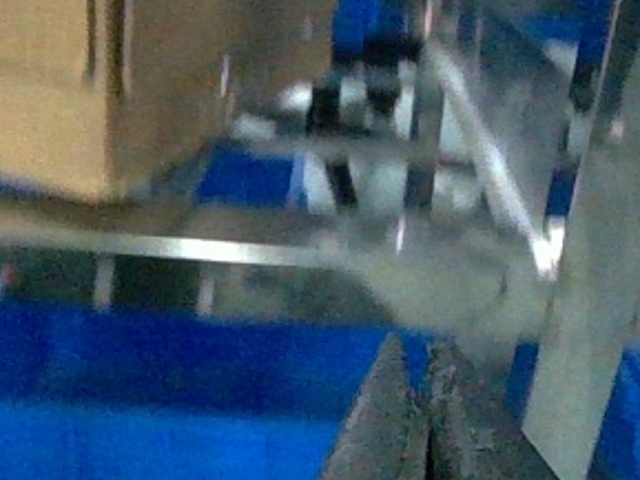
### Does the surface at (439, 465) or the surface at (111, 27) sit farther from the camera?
The surface at (111, 27)

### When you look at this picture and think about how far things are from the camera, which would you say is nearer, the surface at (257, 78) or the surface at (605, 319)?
The surface at (605, 319)

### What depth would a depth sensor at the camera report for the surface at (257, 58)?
19.8 inches

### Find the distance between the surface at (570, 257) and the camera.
14.6 inches

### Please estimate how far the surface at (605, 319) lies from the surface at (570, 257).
1.4 inches

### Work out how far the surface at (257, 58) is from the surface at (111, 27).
6.1 inches

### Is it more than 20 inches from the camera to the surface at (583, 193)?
Nope

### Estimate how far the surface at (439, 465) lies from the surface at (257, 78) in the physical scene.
17.4 inches

